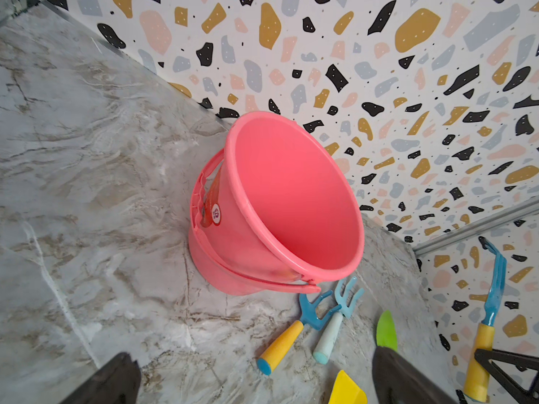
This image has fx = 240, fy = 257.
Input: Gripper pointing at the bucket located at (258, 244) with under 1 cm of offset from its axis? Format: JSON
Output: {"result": false}
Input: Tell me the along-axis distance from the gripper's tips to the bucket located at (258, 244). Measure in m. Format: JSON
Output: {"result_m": 0.135}
